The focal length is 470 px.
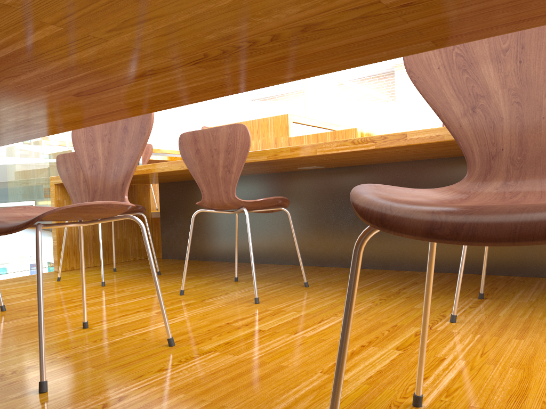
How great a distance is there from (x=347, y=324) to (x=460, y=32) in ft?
1.15

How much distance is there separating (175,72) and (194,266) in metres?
2.44

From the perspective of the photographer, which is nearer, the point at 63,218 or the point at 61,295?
the point at 63,218

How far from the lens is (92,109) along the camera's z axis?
818 mm

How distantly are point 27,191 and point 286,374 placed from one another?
7.98 ft

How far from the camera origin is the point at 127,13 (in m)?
0.42

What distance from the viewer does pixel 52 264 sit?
3.01m

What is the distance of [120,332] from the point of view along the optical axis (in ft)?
4.83

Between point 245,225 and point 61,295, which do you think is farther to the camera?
point 245,225

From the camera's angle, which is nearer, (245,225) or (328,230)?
(328,230)

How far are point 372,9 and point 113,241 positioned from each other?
2.67 m

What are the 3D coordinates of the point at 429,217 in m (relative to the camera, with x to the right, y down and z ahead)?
(0.17, 0.01, 0.50)

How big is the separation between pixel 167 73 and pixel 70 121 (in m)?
0.39

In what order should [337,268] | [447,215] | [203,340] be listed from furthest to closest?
[337,268] > [203,340] > [447,215]

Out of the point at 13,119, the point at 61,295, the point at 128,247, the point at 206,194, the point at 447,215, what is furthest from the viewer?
the point at 128,247

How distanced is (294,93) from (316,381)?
7756 millimetres

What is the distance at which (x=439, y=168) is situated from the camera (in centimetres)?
229

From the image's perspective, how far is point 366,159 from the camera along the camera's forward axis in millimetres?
2164

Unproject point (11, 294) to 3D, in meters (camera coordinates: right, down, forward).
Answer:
(-1.24, 0.43, 2.25)

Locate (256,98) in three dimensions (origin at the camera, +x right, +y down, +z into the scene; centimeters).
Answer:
(-31, -199, 888)

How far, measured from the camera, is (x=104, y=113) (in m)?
0.85

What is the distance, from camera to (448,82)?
0.79m

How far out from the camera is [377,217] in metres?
0.53
